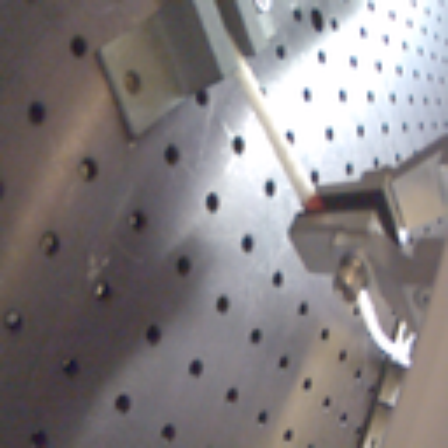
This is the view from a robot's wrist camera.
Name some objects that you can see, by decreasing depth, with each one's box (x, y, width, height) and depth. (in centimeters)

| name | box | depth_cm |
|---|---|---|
| metal bracket | [98, 0, 136, 136] | 14.1 |
| metal bracket | [217, 0, 59, 56] | 13.8 |

